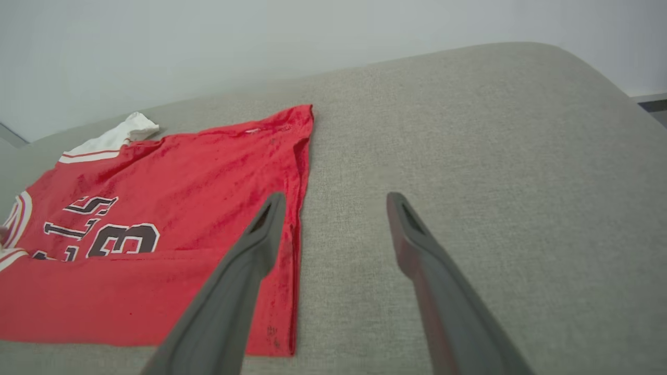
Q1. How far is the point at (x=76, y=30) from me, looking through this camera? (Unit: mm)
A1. approx. 517 mm

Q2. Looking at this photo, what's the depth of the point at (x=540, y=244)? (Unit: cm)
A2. approx. 17.6 cm

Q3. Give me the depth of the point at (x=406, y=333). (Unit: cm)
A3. approx. 16.2 cm

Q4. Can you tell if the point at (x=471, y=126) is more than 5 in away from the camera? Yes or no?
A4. yes

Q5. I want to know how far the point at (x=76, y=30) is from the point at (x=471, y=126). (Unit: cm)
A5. approx. 79.2 cm

